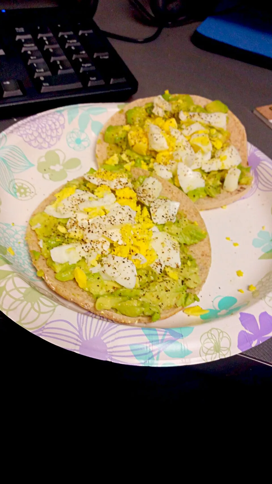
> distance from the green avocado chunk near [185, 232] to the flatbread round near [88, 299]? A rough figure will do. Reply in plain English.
Straight-line distance, the green avocado chunk near [185, 232] to the flatbread round near [88, 299]: 9 cm.
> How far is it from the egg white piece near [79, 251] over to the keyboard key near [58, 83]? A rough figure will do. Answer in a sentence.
The straight-line distance between the egg white piece near [79, 251] and the keyboard key near [58, 83] is 15 cm.
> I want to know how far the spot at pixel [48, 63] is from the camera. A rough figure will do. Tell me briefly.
The depth of the spot at pixel [48, 63] is 37 cm.
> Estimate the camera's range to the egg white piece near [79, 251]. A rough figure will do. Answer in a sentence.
Measured from the camera, the egg white piece near [79, 251] is 29 cm away.
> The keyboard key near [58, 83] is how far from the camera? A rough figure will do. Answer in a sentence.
In camera coordinates, the keyboard key near [58, 83] has a depth of 36 cm.
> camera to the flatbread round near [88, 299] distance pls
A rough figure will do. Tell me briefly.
The flatbread round near [88, 299] sits 27 cm from the camera.
